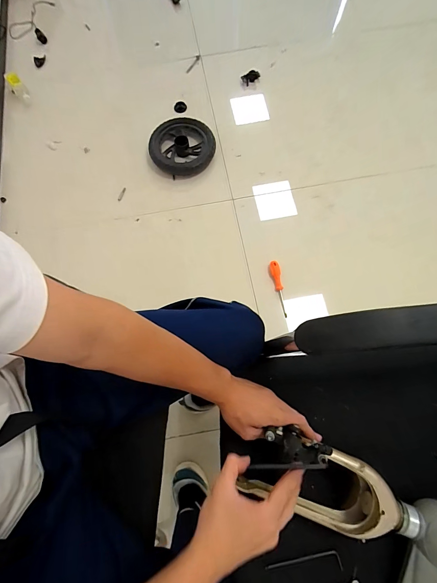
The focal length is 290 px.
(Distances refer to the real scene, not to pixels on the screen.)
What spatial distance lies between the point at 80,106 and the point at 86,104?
0.03 meters

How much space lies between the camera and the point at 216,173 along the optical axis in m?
1.16

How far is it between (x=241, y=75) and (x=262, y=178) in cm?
58.2

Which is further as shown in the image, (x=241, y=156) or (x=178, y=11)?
(x=178, y=11)

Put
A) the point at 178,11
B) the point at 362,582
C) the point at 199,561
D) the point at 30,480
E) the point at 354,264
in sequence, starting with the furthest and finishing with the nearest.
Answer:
1. the point at 178,11
2. the point at 354,264
3. the point at 362,582
4. the point at 30,480
5. the point at 199,561

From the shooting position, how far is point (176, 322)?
478mm

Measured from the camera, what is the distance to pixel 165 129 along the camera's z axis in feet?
3.89

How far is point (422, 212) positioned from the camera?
1107mm

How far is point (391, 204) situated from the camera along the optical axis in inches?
43.96

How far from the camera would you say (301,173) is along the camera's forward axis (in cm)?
116.2

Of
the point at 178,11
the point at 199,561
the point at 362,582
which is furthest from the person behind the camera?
the point at 178,11

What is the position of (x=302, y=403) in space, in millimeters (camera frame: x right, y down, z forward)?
(142, 189, 484)

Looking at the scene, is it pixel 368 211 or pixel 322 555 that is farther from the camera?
pixel 368 211

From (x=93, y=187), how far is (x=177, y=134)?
1.363 feet

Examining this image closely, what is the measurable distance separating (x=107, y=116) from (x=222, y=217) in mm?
877

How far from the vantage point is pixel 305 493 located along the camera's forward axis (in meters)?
0.44

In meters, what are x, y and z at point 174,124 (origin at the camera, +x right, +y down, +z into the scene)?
(-0.185, -0.699, 1.200)

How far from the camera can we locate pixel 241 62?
1.34 m

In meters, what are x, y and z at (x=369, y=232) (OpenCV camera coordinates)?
(0.580, -0.226, 1.108)

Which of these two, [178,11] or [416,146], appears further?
[178,11]

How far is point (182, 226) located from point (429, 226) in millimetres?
936

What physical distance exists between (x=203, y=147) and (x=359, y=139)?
641 millimetres

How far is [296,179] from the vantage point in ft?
3.80
